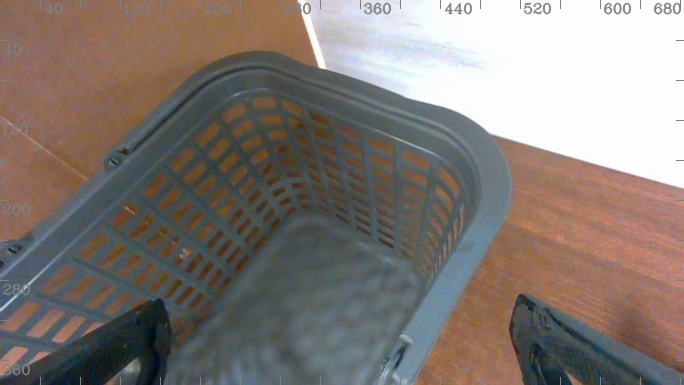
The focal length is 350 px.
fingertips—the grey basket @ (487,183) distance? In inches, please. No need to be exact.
6 inches
